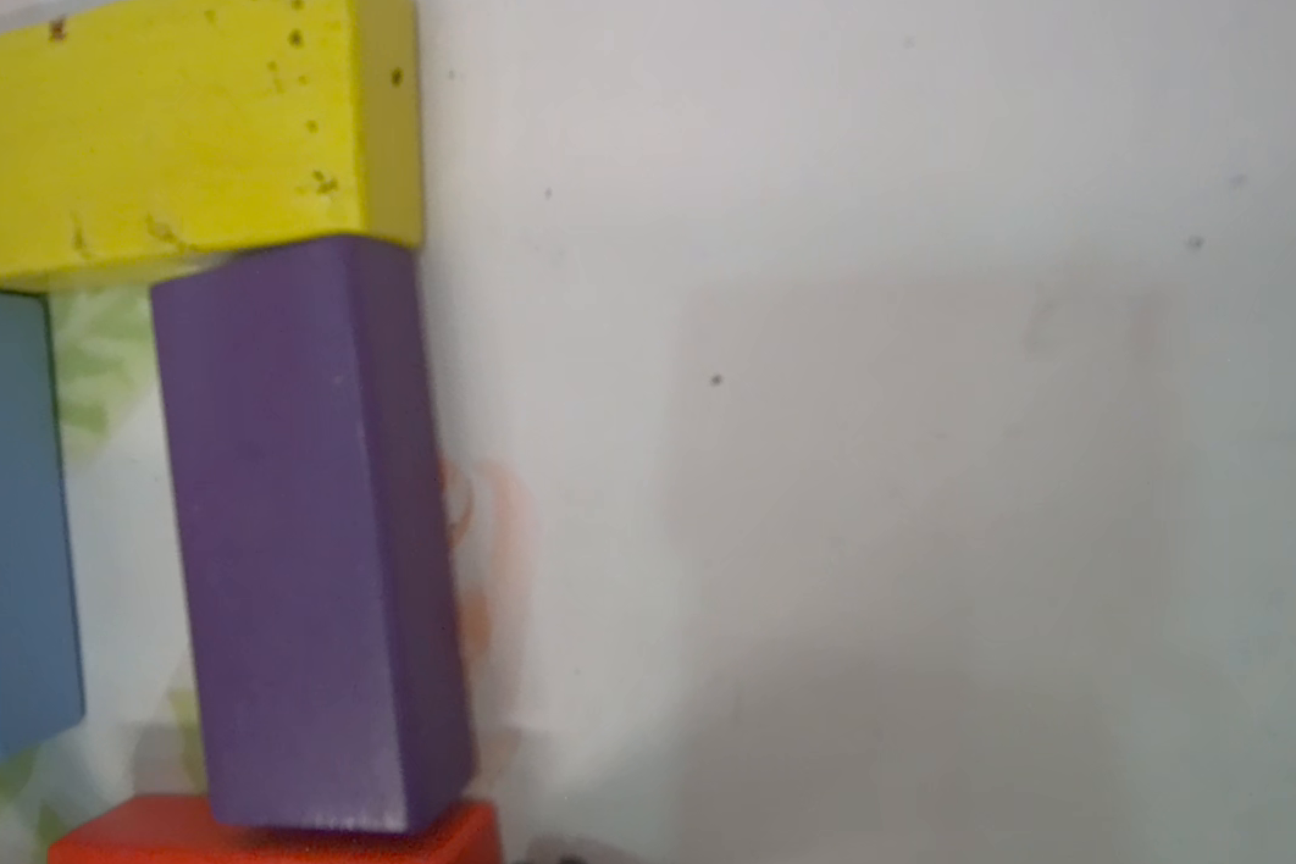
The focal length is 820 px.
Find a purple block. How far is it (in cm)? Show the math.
Location: (292, 338)
Opposite edges: (183, 557), (444, 525)
Apparent size = sqrt((444 - 183)**2 + (557 - 525)**2) = 263 px
Actual size ~ 3.1 cm
Distance from the camera = focal length * actual size / apparent size = 820 * 3.1 / 263 = 9.7 cm
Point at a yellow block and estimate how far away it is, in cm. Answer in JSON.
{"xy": [203, 120], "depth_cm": 9.4}
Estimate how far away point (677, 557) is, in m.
0.092
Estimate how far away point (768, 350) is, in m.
0.087
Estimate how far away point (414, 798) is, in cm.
9.1
